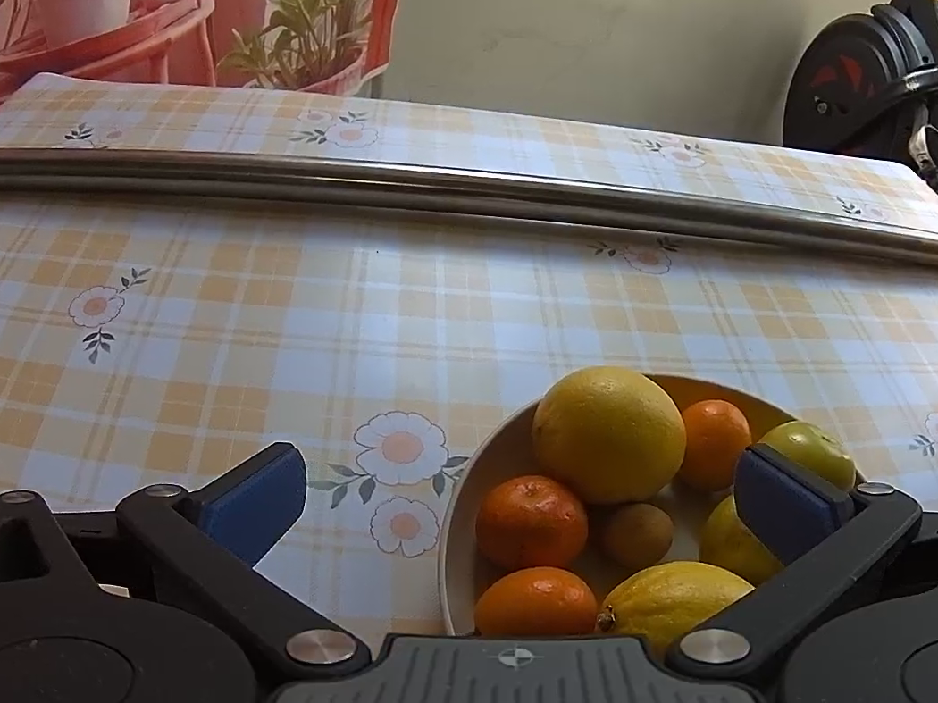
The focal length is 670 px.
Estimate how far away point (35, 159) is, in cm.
33.8
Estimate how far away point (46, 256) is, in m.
0.309
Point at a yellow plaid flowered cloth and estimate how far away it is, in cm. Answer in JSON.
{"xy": [80, 351], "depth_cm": 27.0}
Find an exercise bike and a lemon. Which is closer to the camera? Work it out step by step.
Exercise bike: pixel (875, 85), depth ≈ 115.5 cm
Lemon: pixel (607, 431), depth ≈ 23.6 cm
Depths: 23.6 < 115.5
Closer to the camera: lemon
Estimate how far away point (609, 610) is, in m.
0.179
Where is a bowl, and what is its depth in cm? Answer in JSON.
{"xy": [502, 456], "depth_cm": 24.9}
